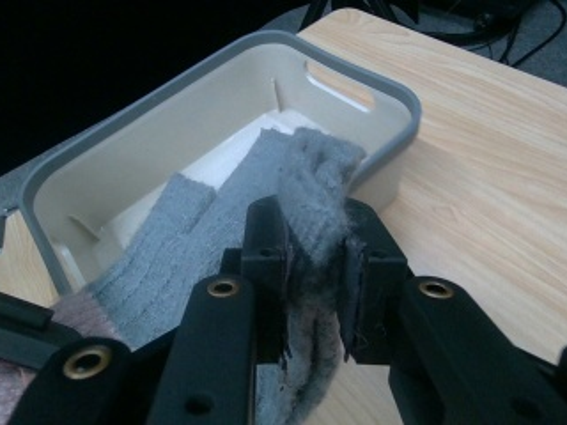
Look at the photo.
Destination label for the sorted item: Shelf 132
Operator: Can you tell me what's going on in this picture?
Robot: A black gripper is pinching a fuzzy grey knitted item beside a pale bin with a grey rim on a wooden-looking table.
Operator: Which of the point at <185, 239> and the point at <397, 208> is at the greater distance from the camera?
Robot: the point at <397, 208>
Operator: Give me the depth of the point at <504, 107>.
Robot: 14.7 inches
Operator: Is the point at <314, 365> nearer the camera than the point at <140, 296> is? (Y/N)
Robot: Y
Operator: Given the point at <419, 55> and the point at <459, 34>, return the one closer to the camera.
Robot: the point at <419, 55>
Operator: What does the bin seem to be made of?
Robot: It looks like it's made of plastic.
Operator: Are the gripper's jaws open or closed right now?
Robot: They are closed around some fabric.
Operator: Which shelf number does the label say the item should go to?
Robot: Shelf 132
